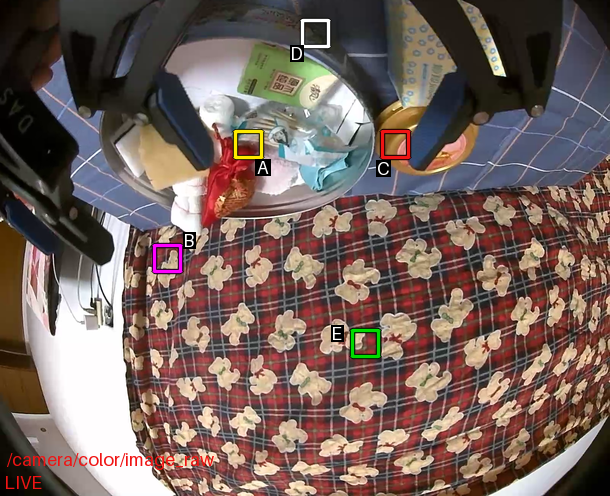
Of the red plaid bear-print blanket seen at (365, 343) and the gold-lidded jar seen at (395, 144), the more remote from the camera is the red plaid bear-print blanket.
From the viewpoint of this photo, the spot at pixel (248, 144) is 20 cm away.
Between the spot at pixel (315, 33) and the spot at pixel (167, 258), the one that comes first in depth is the spot at pixel (315, 33).
